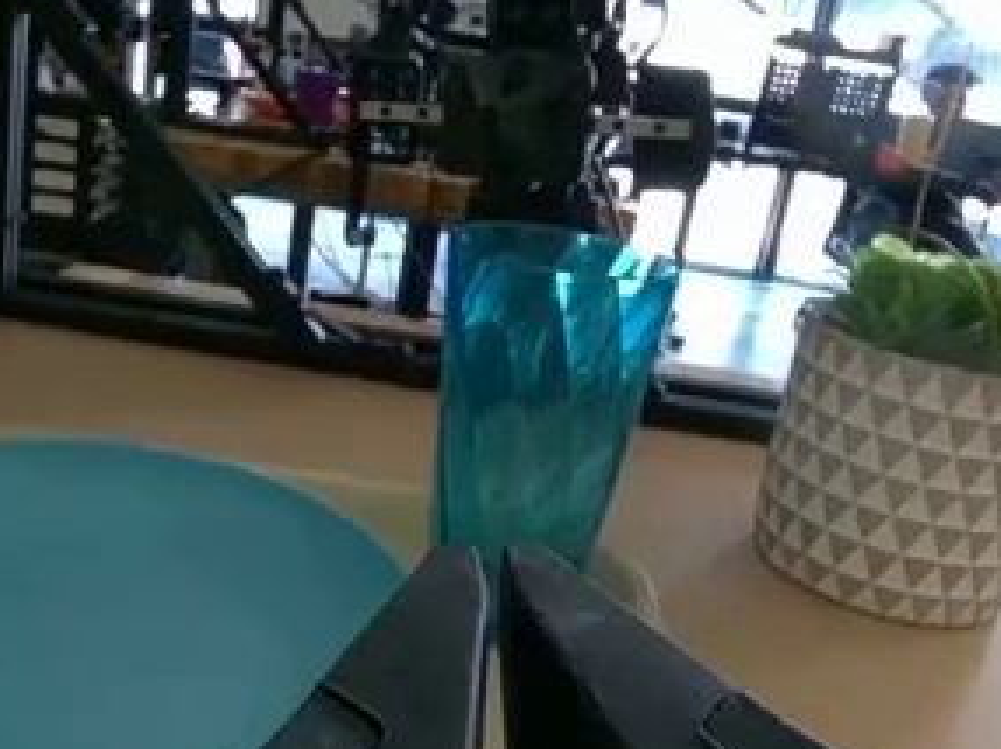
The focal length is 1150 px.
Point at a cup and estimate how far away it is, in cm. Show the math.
Position in the image: (540, 393)
Edges: (437, 391), (643, 407)
Span in the image = sqrt((643 - 437)^2 + (407 - 391)^2) = 207 px
True span ≈ 8.3 cm
Depth = focal length * true span / span in the image = 1150 * 8.3 / 207 = 46.1 cm
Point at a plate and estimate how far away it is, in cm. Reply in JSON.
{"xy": [8, 631], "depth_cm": 41.6}
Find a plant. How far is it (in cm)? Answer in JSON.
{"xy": [929, 439], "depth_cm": 53.6}
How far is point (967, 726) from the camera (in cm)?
48.4
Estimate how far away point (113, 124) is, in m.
0.784
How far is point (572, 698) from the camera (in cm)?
7.9
